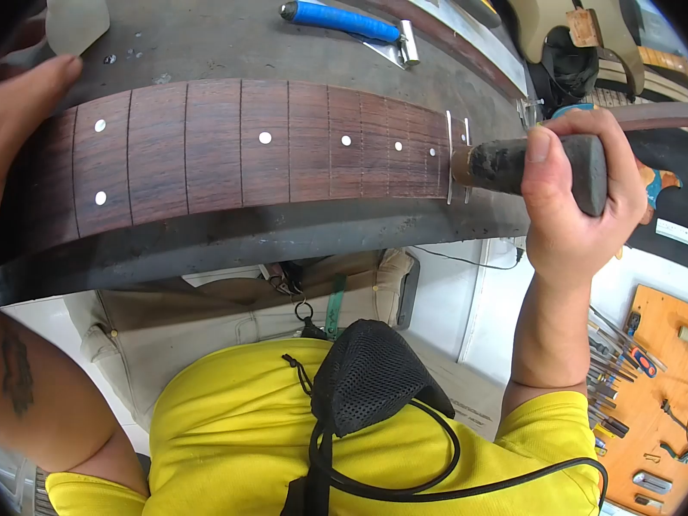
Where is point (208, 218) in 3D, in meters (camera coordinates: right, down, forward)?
(-0.069, -0.021, 0.122)

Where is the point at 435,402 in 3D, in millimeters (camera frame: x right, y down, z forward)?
(108, 169, 265)

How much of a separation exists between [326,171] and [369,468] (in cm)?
20.1

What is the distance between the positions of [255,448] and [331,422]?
0.217 ft

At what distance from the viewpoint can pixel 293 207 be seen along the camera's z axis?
0.145 m

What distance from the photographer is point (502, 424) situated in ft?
0.749

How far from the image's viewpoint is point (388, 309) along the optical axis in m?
0.475

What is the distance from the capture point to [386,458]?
15.9 centimetres

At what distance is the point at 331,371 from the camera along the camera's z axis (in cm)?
22.0

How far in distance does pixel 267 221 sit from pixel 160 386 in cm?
30.3

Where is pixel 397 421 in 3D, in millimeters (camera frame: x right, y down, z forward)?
(49, 149, 205)

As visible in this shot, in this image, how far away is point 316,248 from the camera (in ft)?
0.531

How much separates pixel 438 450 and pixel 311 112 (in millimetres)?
248

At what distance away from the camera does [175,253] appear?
11.5 centimetres

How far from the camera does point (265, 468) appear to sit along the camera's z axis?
139 millimetres

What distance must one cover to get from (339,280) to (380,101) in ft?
1.035

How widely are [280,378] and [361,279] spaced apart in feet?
0.762

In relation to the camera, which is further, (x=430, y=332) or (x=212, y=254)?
(x=430, y=332)

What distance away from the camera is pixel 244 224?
13.3 centimetres
